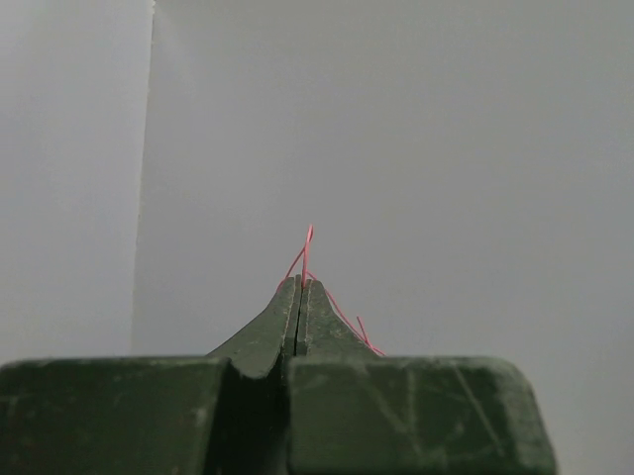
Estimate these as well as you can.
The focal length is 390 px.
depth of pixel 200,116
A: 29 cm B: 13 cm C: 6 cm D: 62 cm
D

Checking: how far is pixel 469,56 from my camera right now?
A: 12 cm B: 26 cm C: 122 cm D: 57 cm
D

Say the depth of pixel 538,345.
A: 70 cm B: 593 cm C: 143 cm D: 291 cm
A

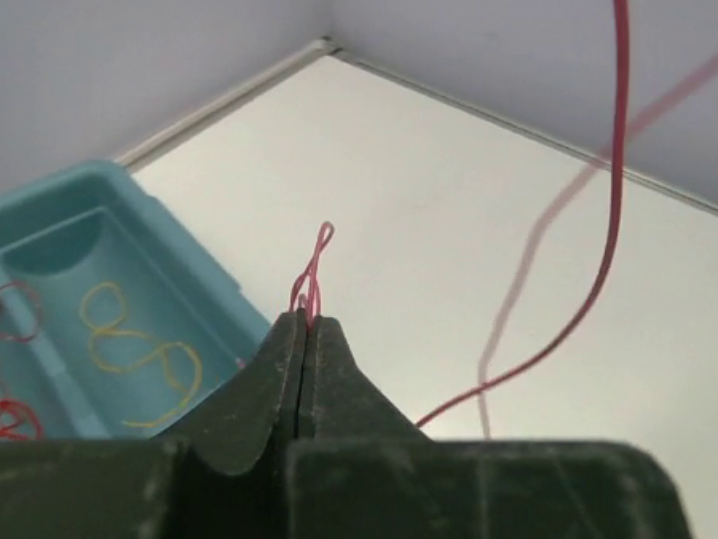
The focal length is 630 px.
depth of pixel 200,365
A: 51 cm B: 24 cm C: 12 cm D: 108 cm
A

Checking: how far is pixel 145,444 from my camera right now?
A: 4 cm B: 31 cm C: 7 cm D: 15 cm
A

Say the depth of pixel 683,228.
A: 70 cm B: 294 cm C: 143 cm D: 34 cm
A

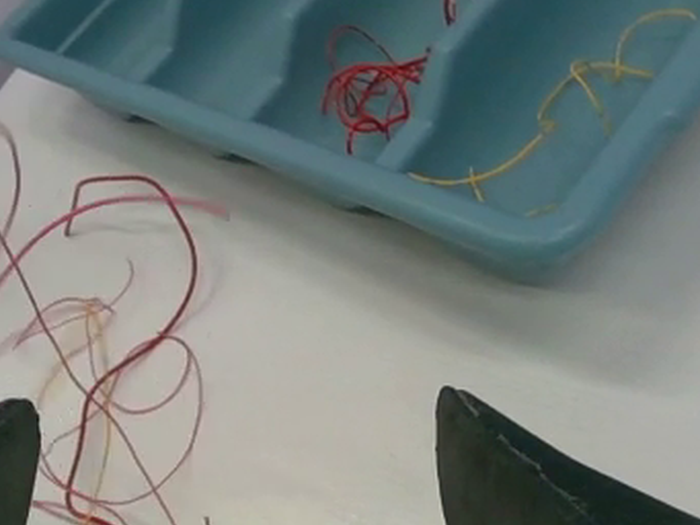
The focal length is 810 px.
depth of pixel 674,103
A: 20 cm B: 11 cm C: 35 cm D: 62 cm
C

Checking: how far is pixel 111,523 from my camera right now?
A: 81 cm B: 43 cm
B

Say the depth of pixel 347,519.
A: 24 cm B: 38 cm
B

